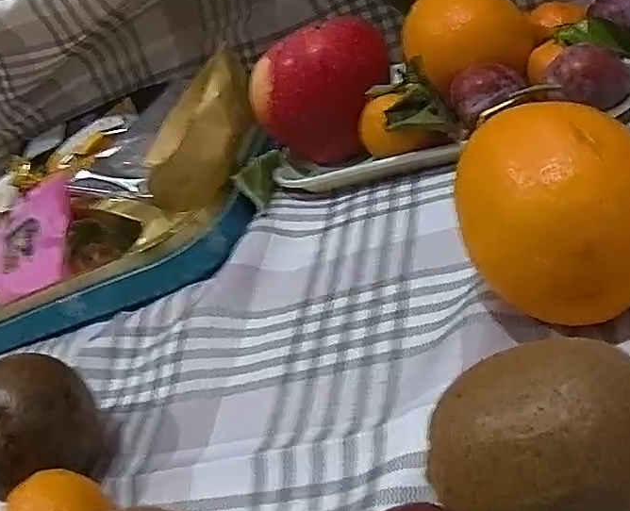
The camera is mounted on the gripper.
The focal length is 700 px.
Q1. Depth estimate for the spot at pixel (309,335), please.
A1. approx. 10.9 in

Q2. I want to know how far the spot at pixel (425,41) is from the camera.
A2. approx. 13.7 in

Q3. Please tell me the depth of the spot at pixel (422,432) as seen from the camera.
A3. approx. 8.0 in

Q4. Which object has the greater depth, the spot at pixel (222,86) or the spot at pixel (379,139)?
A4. the spot at pixel (222,86)

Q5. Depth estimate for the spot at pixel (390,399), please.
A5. approx. 9.0 in

